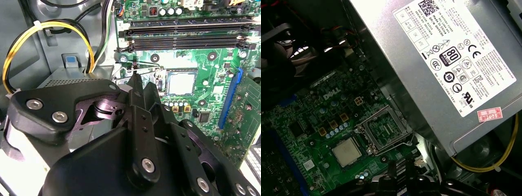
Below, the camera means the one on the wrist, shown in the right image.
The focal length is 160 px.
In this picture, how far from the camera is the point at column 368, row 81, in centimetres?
24.0 centimetres.
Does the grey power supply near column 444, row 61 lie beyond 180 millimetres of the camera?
No.
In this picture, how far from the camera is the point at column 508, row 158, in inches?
9.2 inches.
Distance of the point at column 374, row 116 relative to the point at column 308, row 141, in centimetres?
10.3 centimetres.
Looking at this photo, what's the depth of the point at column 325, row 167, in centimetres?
22.7 centimetres.
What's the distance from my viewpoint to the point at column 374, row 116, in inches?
9.3 inches.
